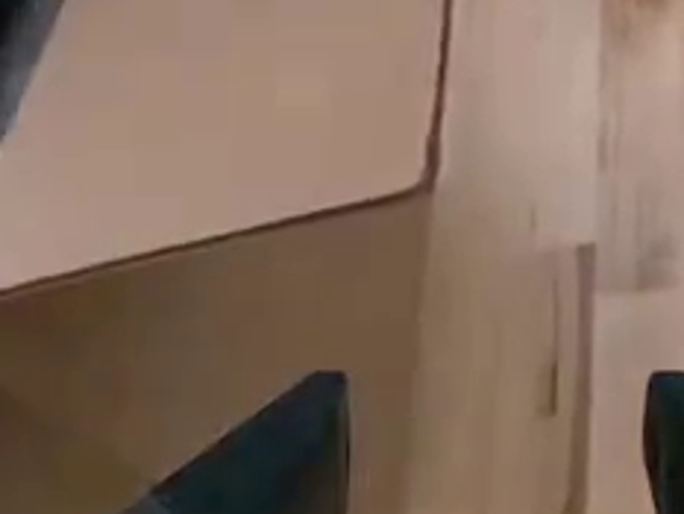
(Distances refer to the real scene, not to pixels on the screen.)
**Question:** Checking: how far is the spot at 620,500 from the spot at 212,69? Use a full sentence.
**Answer:** A string stretched from the spot at 620,500 to the spot at 212,69 would measure 28.6 cm.

**Question:** How far into the scene is the spot at 418,51, counting from the camera? Use a full sentence.
**Answer:** The spot at 418,51 lies at roughly 17.9 cm from the camera.

**Question:** If you measured from the camera, would the spot at 620,500 or the spot at 212,69 be closer? Use a full sentence.
**Answer:** From the camera's viewpoint, the closer of the spot at 620,500 and the spot at 212,69 is the spot at 212,69.

**Question:** What's the 3D distance the spot at 118,19 to the spot at 497,224? Use a full sentence.
**Answer:** The distance from the spot at 118,19 to the spot at 497,224 is 30.7 cm.

**Question:** Check whether the distance from the camera to the spot at 482,98 is below 31 cm. Yes or no?
**Answer:** no

**Question:** How far back from the lens is the spot at 118,19? Tell me briefly.
**Answer:** The depth of the spot at 118,19 is 24.7 cm.

**Question:** I need to know which is nearer the camera, the spot at 30,233 or the spot at 497,224. Use a full sentence.
**Answer:** Comparing how far the spot at 30,233 and the spot at 497,224 are from the camera, the nearer is the spot at 30,233.

